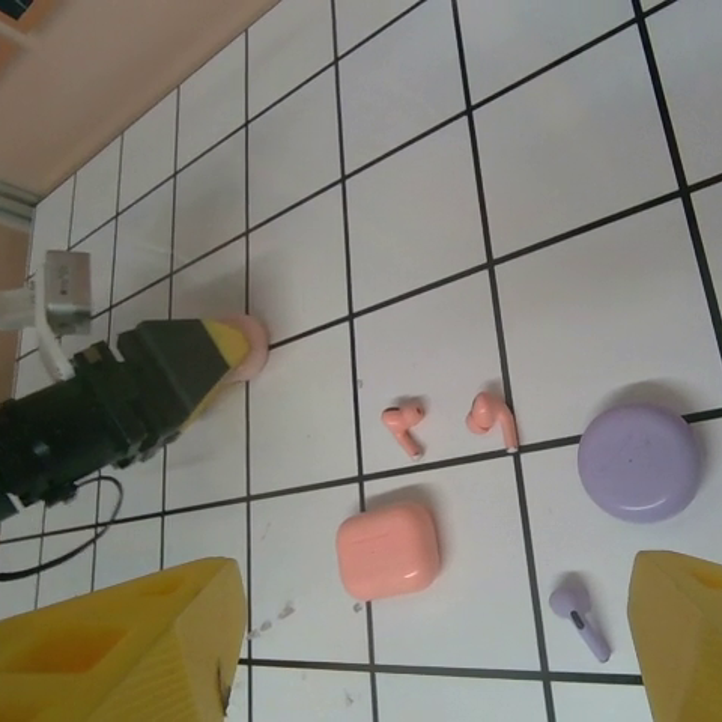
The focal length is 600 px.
Operator: Would a rule saying the gripper must be to the left of the purple earbud at (581,617), in the camera's view, be satisfied?
Robot: Yes.
Operator: In a per-half count of items, which half's total, left or right, does the purple earbud at (581,617) add to?
Robot: Right.
Operator: Does the left half of the photo contain less or more of the round purple case at (640,461) than the right half?
Robot: Less.
Operator: In a list sorted by decreasing x-coordinate, would an object exactly at the image centre come before or after the round purple case at (640,461)?
Robot: After.
